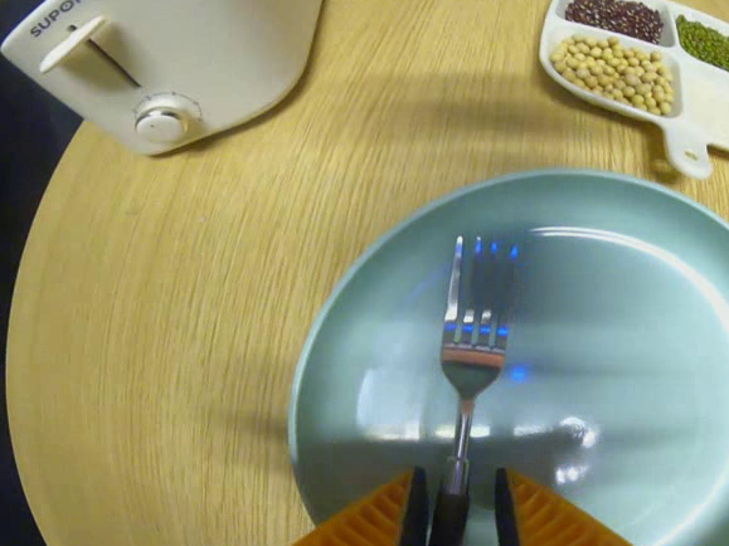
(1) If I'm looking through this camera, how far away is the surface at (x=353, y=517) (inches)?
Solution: I'd say 3.9 in.
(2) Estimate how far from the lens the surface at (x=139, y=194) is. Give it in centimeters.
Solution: It's roughly 23.9 cm from the lens.
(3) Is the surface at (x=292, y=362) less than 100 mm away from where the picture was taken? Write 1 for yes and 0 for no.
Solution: 0
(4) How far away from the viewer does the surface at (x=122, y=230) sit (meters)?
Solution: Around 0.234 m.
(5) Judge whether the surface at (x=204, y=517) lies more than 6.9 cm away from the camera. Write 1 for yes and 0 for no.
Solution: 1
